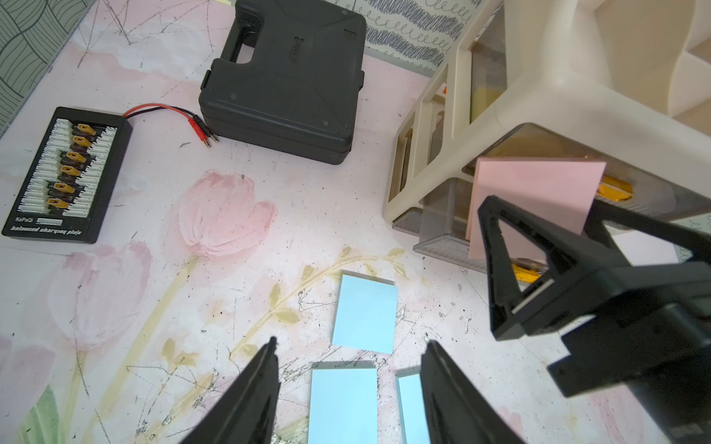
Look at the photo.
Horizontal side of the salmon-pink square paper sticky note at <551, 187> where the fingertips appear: left
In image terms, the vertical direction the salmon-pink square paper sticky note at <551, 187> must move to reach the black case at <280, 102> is up.
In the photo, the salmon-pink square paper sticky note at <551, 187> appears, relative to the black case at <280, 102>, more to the right.
